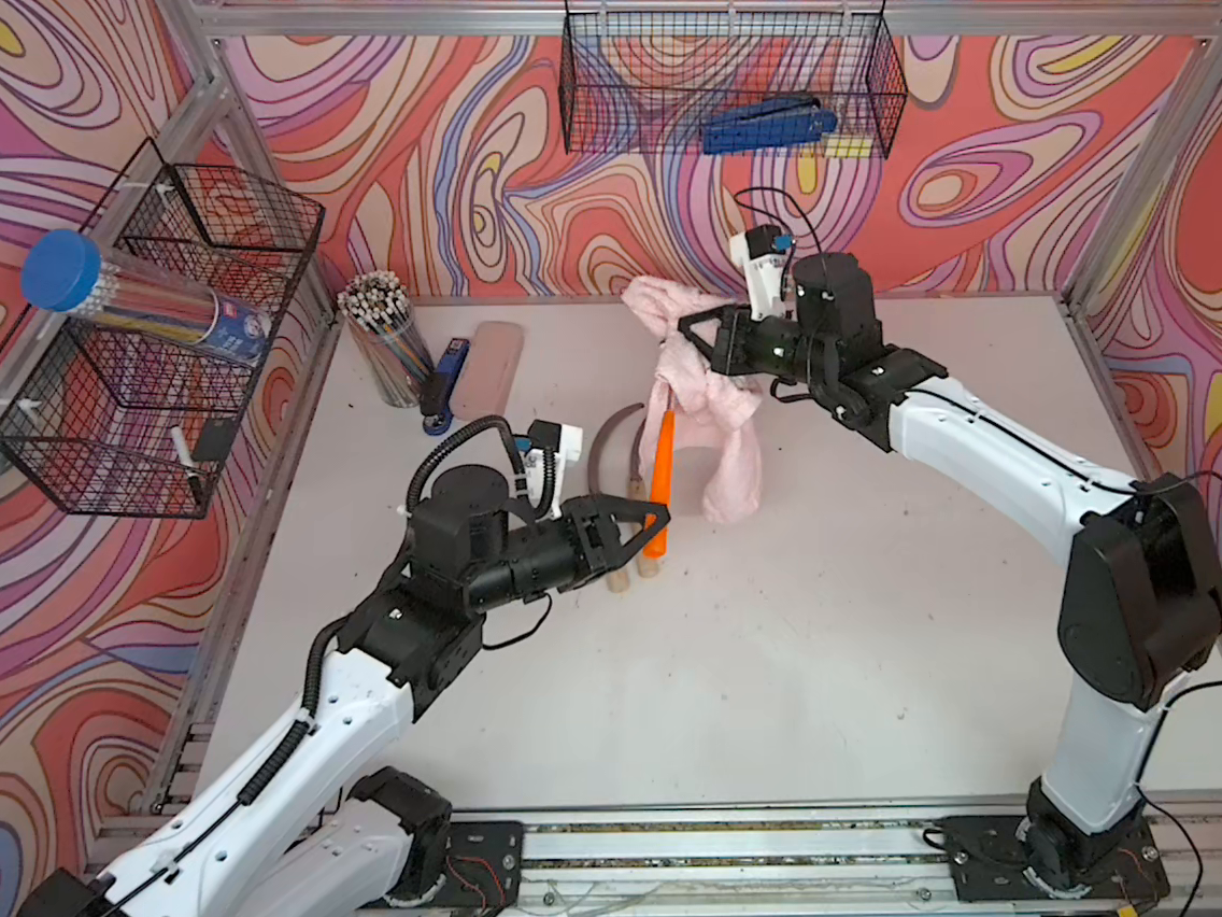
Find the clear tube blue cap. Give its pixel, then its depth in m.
(64, 269), 0.635 m
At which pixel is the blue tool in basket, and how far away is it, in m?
(787, 122), 0.927 m
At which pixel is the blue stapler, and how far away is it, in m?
(454, 350), 1.116 m
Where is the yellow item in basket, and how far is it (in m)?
(839, 146), 0.857 m
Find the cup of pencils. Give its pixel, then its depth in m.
(377, 308), 0.966 m
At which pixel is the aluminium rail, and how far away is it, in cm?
(791, 896), 74.2 cm
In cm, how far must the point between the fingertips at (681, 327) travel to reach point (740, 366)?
10.6
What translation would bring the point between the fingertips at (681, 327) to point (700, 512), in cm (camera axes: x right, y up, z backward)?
2.2, -20.6, -4.0
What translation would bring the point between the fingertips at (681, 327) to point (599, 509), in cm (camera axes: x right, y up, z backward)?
-7.3, -16.5, 17.7
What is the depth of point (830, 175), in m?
1.112
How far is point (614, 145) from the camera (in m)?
1.071
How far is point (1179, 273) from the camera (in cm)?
102.8
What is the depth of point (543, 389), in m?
1.118
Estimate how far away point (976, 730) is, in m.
0.834
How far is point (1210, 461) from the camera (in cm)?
97.3
